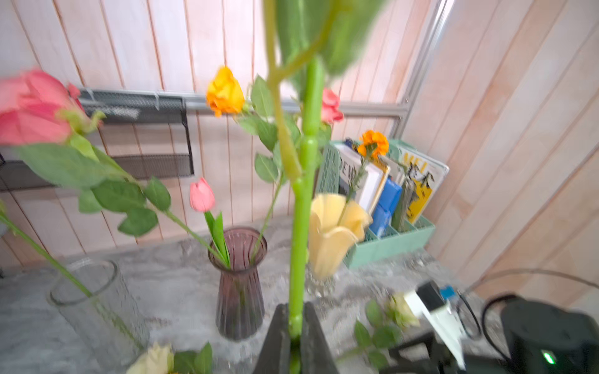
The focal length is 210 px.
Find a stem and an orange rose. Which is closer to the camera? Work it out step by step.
Stem: at (254, 250), depth ≈ 36.3 cm
Orange rose: at (225, 99), depth ≈ 31.3 cm
Comparison: 31.3 < 36.3
Closer to the camera: orange rose
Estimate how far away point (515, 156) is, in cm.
54.3
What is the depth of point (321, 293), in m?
0.531
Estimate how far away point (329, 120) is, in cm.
34.5
